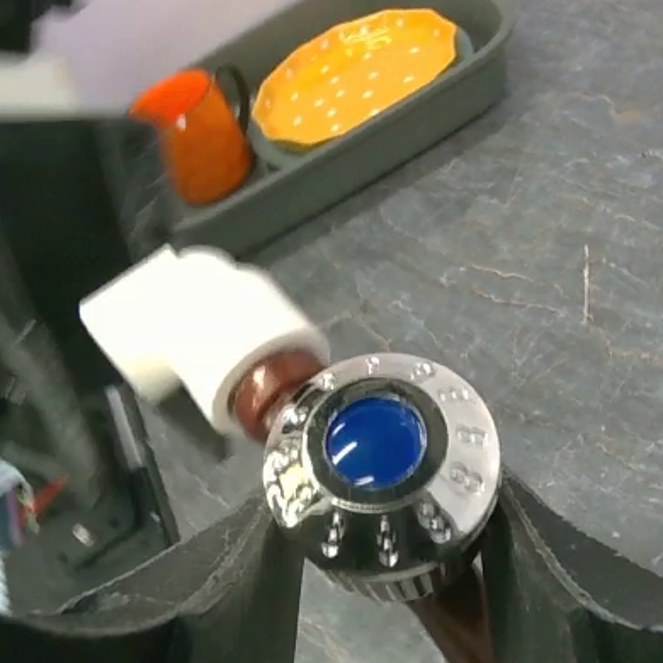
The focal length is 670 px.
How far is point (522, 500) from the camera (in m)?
0.12
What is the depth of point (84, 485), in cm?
18.3
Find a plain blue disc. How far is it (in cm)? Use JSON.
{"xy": [374, 442], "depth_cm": 10.9}
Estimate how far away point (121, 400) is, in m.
0.51
